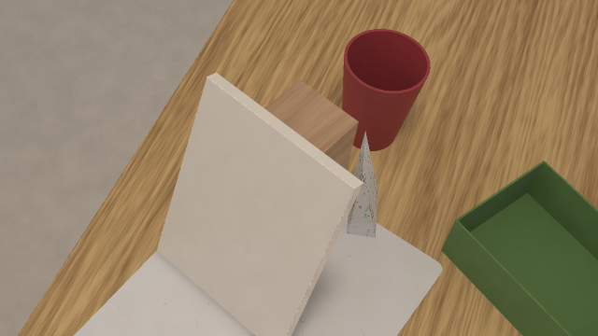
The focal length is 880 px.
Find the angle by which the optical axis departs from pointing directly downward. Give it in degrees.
36

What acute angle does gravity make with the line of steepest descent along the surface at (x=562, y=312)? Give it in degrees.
90

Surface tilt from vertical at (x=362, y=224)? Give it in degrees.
0

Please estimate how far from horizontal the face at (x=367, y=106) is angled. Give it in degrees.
83

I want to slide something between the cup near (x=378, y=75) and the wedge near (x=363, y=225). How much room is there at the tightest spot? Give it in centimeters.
4

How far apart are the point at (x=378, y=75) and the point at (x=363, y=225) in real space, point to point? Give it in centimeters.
17

